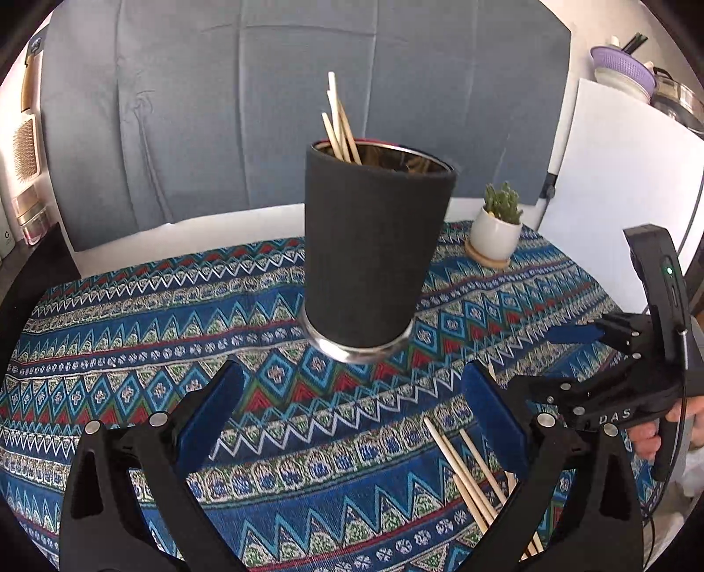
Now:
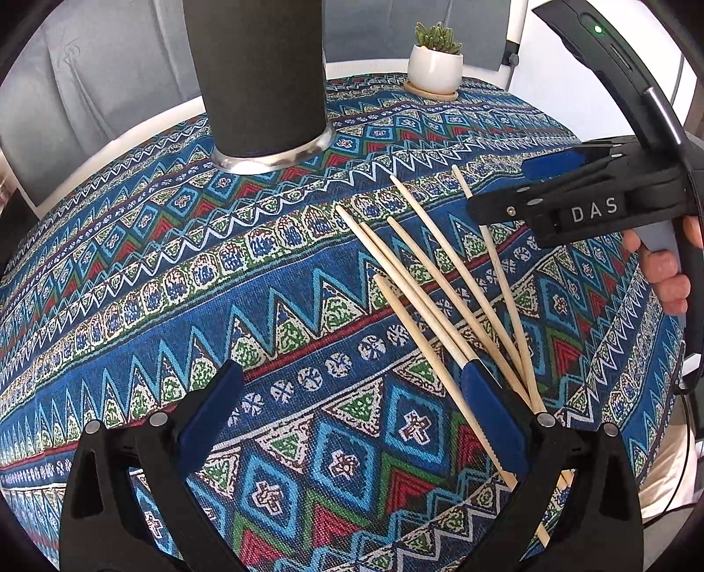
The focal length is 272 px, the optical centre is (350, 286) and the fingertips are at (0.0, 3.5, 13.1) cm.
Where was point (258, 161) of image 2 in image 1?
[353, 352]
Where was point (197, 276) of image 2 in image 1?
[312, 471]
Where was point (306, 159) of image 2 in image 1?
[394, 353]
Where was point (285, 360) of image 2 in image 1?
[387, 535]
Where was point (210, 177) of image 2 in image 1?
[302, 351]
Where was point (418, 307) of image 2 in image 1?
[474, 497]
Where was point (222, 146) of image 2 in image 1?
[318, 325]
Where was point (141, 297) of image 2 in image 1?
[253, 475]
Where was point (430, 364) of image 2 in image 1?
[477, 532]
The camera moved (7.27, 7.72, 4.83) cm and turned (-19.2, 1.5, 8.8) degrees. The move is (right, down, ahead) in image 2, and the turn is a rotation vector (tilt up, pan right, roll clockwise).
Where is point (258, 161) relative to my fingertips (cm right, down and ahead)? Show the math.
In image 1: (353, 352)
Lens distortion: too large to triangulate
Depth ~ 19.1 cm
Right of the camera ~ -7.4 cm
Down from the camera ~ -9.9 cm
From the fingertips = (right, down, depth) - fingertips = (-7.4, -9.9, 19.1) - (0.0, 3.5, 13.1) = (-7.4, -13.4, 6.0) cm
Between the fingers? no
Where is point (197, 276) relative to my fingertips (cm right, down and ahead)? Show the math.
In image 1: (312, 471)
Lens distortion: too large to triangulate
Depth ~ 14.1 cm
Right of the camera ~ -9.0 cm
Down from the camera ~ -0.5 cm
From the fingertips = (right, down, depth) - fingertips = (-9.0, -0.5, 14.1) - (0.0, 3.5, 13.1) = (-9.0, -4.0, 1.0) cm
Between the fingers? no
